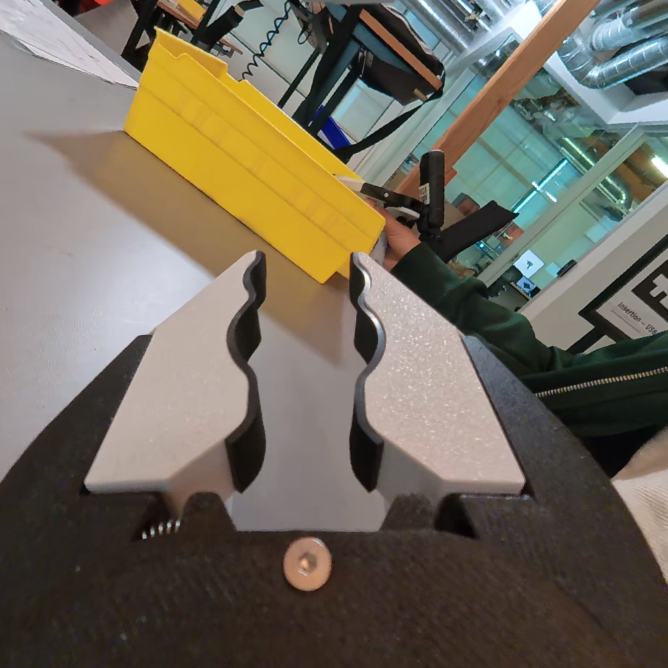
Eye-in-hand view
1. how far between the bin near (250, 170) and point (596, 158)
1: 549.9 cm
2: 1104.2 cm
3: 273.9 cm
1: 549.9 cm
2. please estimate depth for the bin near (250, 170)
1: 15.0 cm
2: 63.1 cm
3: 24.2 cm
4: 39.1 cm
4: 39.1 cm
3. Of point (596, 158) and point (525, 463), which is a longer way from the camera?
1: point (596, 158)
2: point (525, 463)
1: point (596, 158)
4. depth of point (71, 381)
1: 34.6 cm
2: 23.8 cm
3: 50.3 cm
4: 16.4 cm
4: 16.4 cm
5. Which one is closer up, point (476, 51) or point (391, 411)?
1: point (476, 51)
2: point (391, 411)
2: point (391, 411)
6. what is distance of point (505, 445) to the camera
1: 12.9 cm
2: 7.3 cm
2: 7.3 cm
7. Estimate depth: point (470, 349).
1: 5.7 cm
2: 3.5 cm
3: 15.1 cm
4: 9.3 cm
4: 9.3 cm
